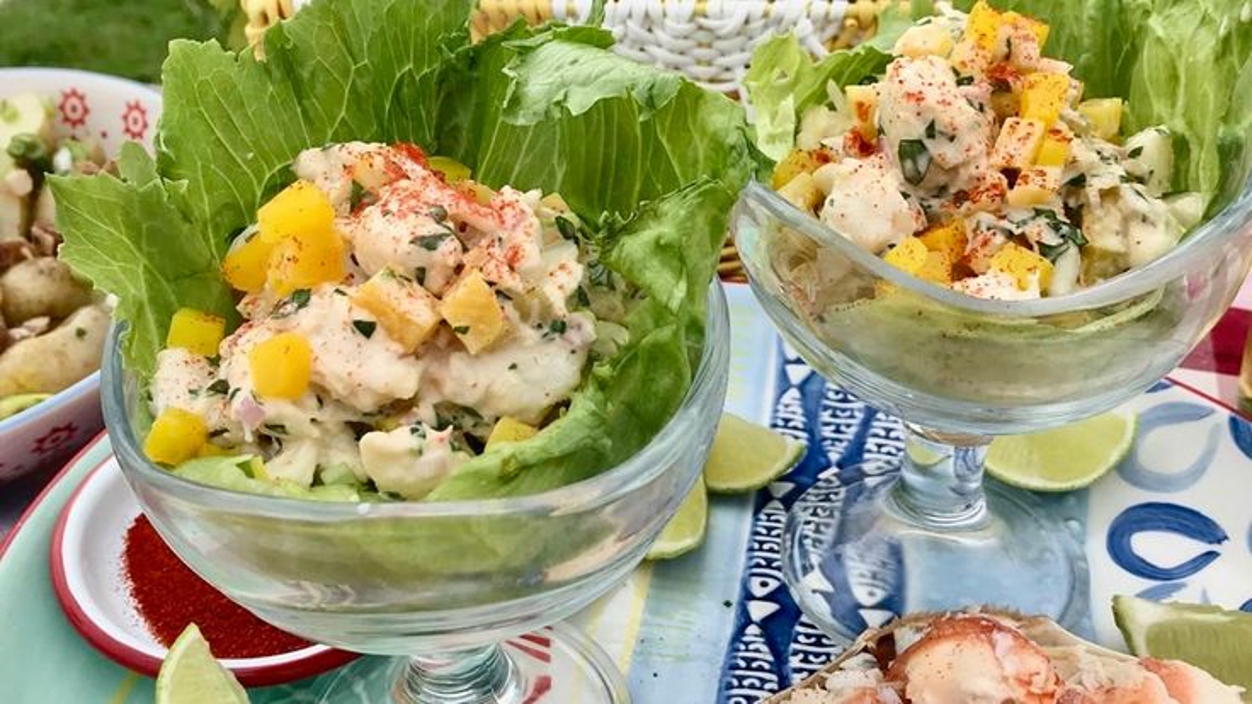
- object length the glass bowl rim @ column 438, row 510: 10.7 cm.
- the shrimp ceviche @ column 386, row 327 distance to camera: 37.9 cm.
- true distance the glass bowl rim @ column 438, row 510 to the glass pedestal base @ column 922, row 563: 19.5 cm.
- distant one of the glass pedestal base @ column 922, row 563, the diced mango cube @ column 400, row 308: The glass pedestal base.
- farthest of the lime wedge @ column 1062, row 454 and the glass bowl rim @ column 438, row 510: The lime wedge.
